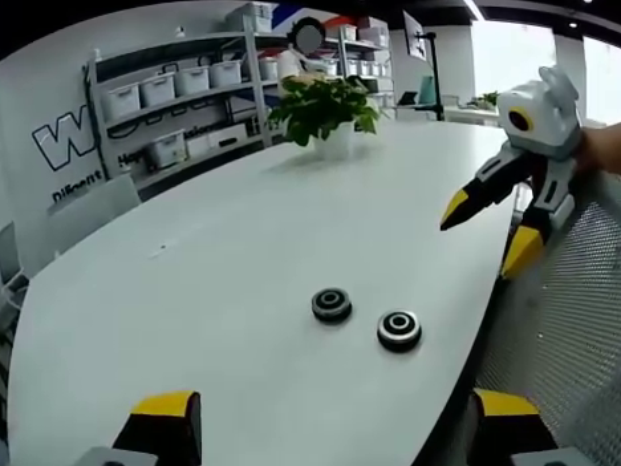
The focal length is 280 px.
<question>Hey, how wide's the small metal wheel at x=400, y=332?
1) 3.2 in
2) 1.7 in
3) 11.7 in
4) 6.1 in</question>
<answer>2</answer>
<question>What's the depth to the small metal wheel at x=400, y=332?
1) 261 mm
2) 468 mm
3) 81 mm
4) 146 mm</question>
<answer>1</answer>
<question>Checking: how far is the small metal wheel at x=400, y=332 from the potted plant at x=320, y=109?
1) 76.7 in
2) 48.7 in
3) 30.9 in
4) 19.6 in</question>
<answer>3</answer>
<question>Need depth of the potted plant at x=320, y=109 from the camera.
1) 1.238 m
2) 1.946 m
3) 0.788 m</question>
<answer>3</answer>
